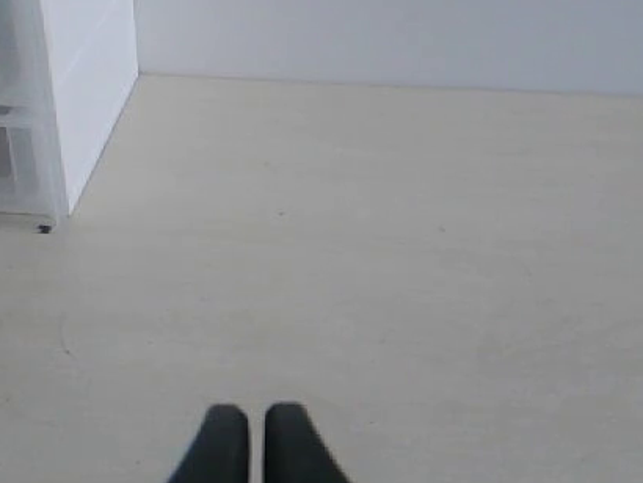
Tell me which of the spot at pixel column 297, row 82 and the spot at pixel column 640, row 369 sits nearer to the lens. Use a full sentence.
Weighing the spot at pixel column 297, row 82 against the spot at pixel column 640, row 369 for camera distance, the nearer is the spot at pixel column 640, row 369.
From where the camera stands, is the spot at pixel column 113, row 314 or the spot at pixel column 460, row 134 closer? Use a full sentence.
Comparing the spot at pixel column 113, row 314 with the spot at pixel column 460, row 134, the nearer to the camera is the spot at pixel column 113, row 314.
Find the distance between the spot at pixel column 250, row 286 and the camera. [mm] Use a full sentence.
The depth of the spot at pixel column 250, row 286 is 435 mm.
